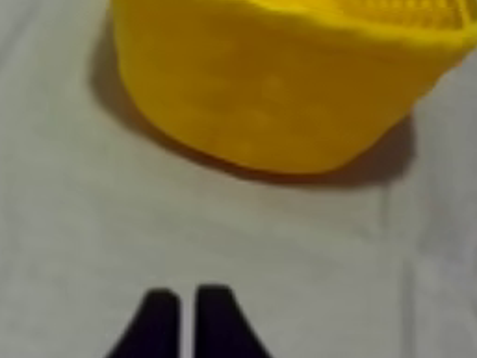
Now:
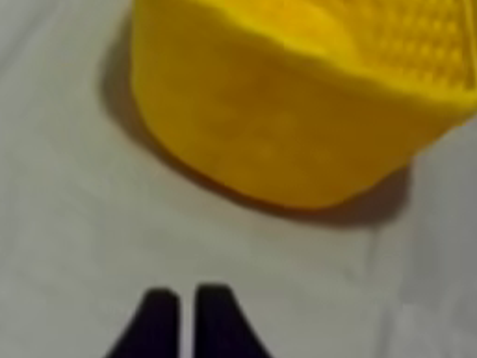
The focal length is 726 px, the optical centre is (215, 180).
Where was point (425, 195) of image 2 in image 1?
[432, 148]
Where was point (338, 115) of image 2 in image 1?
[327, 71]
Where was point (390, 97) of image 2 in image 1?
[376, 44]
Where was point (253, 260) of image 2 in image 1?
[263, 231]
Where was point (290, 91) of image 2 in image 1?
[275, 53]
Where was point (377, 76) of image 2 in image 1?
[359, 25]
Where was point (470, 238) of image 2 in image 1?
out of view
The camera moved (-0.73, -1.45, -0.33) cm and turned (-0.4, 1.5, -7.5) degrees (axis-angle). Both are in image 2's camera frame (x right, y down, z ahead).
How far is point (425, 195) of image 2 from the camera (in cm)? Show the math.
Match in image 1: (432, 148)
Lens distortion: too large to triangulate
Depth by eye ≈ 41.9 cm
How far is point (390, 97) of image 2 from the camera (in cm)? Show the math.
Match in image 1: (376, 44)
Lens distortion: too large to triangulate
Depth by eye ≈ 29.0 cm
